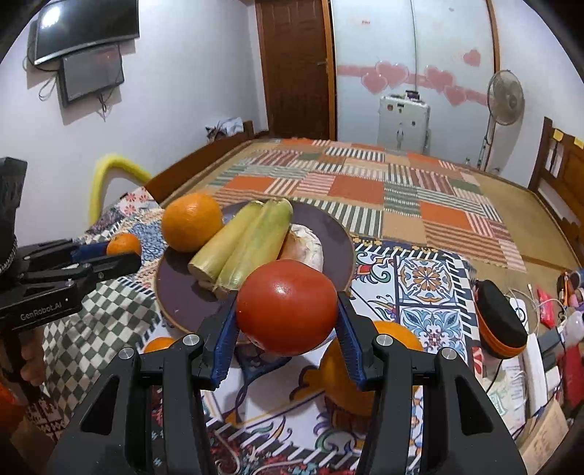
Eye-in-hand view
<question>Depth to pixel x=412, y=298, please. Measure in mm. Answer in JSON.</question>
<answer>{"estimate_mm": 179}</answer>
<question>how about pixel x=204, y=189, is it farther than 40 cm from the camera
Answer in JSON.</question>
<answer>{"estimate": true}</answer>
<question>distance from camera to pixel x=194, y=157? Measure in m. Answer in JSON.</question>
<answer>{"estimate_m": 0.891}</answer>
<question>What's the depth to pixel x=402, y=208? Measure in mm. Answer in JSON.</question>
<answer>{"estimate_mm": 618}</answer>
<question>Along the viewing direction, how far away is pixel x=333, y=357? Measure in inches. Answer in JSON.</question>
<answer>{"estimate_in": 4.4}</answer>
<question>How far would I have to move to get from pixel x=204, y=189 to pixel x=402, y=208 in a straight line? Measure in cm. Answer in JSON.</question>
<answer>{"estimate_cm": 70.8}</answer>
